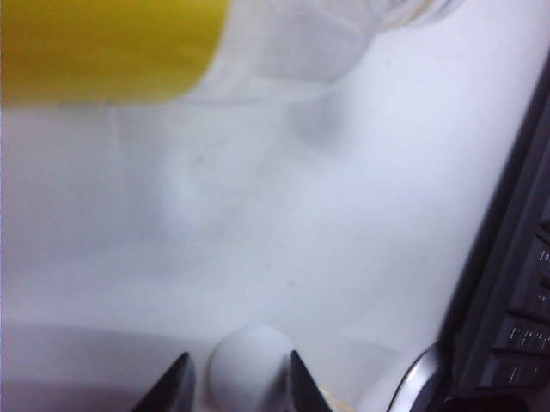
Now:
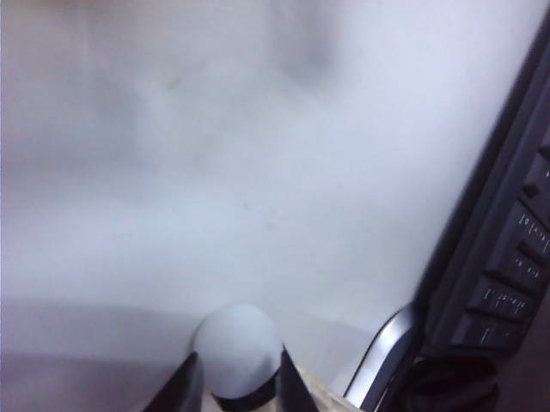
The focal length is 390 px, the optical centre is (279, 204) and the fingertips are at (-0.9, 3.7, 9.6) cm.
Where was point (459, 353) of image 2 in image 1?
[488, 394]
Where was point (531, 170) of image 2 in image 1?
[546, 207]
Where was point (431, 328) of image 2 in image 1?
[458, 372]
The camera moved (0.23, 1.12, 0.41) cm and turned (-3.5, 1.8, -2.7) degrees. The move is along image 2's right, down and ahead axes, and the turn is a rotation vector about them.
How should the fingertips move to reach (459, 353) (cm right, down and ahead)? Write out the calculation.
Match in image 1: (488, 394)
Lens distortion: small
Corrected for the turn = (488, 394) rotated by (3.5, -1.8, 2.7) degrees = (459, 372)
Parallax in y = 372 − 353 = 19 px
Pixels from centre = 372 − 204 = 168 px
Depth = (focal length × move down − pixels from centre × move ahead) / parallax = (390 × 1.12 − 168 × 0.41) / 19 = (436.8 − 68.88) / 19 = 367.92 / 19 = 19.4 cm
Right of the camera = (x − centre x) × depth / focal length = (459 − 279) × 19.4 / 390 = 9.0 cm
Down from the camera = (y − centre y) × depth / focal length = (353 − 204) × 19.4 / 390 = 7.4 cm
From the fingertips = (right, down, depth) − fingertips = (9.0, 7.4, 19.4) − (-0.9, 3.7, 9.6) = (9.9, 3.7, 9.8) cm
Between the fingers? no
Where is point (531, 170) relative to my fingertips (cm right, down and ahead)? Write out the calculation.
Match in image 1: (546, 207)
Lens distortion: small
Corrected for the turn = (546, 207) rotated by (3.5, -1.8, 2.7) degrees = (529, 195)
Parallax in y = 195 − 170 = 25 px
Pixels from centre = 195 − 204 = -9 px
Depth = (focal length × move down − pixels from centre × move ahead) / parallax = (390 × 1.12 − (-9) × 0.41) / 25 = (436.8 − (-3.69)) / 25 = 440.49 / 25 = 17.6 cm
Right of the camera = (x − centre x) × depth / focal length = (531 − 279) × 17.6 / 390 = 11.4 cm
Down from the camera = (y − centre y) × depth / focal length = (170 − 204) × 17.6 / 390 = -1.5 cm
From the fingertips = (right, down, depth) − fingertips = (11.4, -1.5, 17.6) − (-0.9, 3.7, 9.6) = (12.3, -5.2, 8.0) cm
Between the fingers? no
